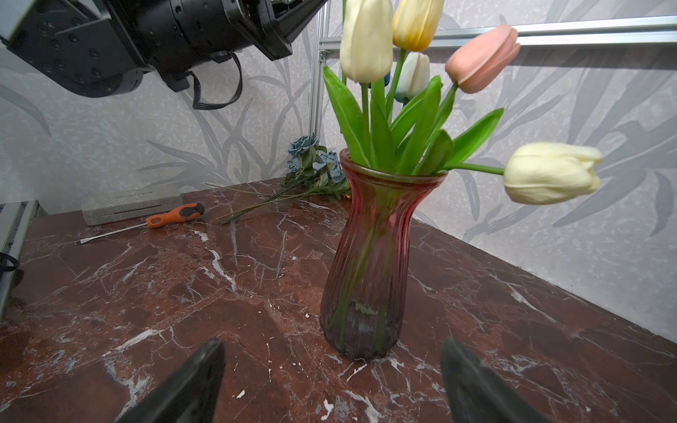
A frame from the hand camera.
Depth estimate for the point at (414,141), please.
Options: 7 in | 13 in
Answer:
7 in
what is distance of the point at (406,111) to the camera
Options: 8 in | 14 in | 4 in
Answer:
8 in
Give the 3D distance separating the point at (414,141) and the point at (241,375).
Options: 11 in | 22 in | 15 in | 31 in
Answer:
11 in
how far is it the point at (55,261) to the point at (590,54)
Options: 36 in | 25 in | 17 in | 52 in
Answer:
36 in
Quick check: how far is the point at (406,111) from the point at (153,236)?
Options: 29 in | 19 in
Answer:
19 in
The point at (590,54) — depth?
Options: 16 in | 8 in
Answer:
16 in
